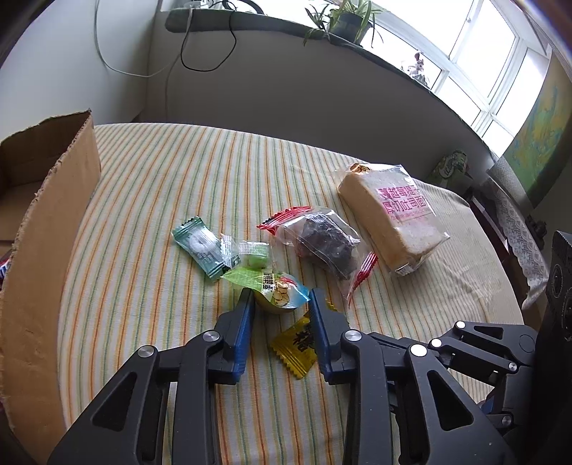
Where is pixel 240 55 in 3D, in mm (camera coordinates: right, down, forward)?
(-106, -462, 411)

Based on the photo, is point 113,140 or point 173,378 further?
point 113,140

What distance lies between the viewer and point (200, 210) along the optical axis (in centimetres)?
15.4

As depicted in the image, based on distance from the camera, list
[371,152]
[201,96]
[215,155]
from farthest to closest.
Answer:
[371,152] > [201,96] > [215,155]

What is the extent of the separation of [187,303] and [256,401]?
2.57 inches

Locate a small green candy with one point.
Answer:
[256, 254]

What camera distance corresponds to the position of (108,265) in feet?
0.348

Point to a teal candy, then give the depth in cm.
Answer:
[200, 247], 13.0 cm

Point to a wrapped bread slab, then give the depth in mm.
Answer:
[390,222], 168 mm

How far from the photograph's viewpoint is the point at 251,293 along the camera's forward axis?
0.108 m

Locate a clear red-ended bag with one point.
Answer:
(322,243)

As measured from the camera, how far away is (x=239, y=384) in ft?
0.303

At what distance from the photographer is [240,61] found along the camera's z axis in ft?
1.392

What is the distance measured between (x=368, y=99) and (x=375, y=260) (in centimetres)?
59.5

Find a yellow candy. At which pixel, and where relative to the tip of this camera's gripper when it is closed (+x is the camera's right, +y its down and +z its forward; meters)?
(295, 347), offset (0.008, 0.025, -0.020)

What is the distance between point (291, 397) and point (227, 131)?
263 millimetres

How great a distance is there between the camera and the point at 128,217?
0.131 metres

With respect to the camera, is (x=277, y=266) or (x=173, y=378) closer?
(x=173, y=378)

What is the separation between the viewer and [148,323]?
3.81 inches

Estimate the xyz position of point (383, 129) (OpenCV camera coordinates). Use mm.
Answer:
(335, -357, 606)

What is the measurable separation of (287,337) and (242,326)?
0.130ft

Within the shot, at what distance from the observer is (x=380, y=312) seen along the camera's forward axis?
0.146 meters

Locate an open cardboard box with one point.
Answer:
(47,215)
